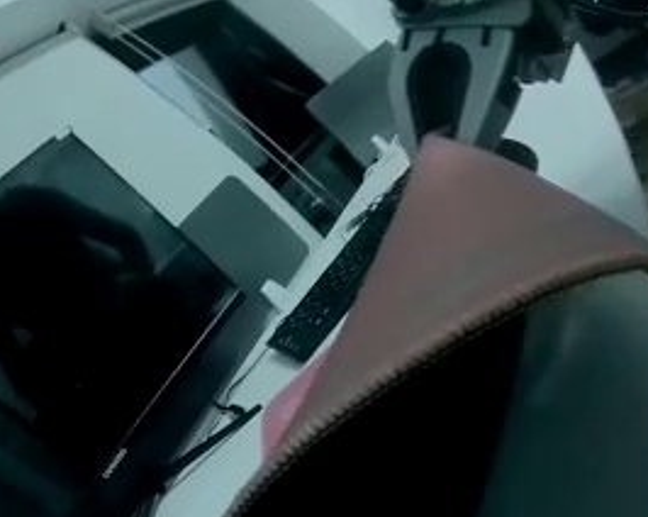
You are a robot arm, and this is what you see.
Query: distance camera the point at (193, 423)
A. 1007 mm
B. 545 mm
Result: B. 545 mm
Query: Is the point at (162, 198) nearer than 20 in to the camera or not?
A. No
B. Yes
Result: A. No
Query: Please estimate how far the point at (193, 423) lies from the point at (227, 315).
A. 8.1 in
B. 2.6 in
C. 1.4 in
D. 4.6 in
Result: A. 8.1 in
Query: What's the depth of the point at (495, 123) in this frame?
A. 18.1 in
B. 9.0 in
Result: B. 9.0 in
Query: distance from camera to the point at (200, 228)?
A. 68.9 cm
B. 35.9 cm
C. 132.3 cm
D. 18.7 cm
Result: A. 68.9 cm
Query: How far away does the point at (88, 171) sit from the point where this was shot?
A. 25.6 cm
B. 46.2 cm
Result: B. 46.2 cm
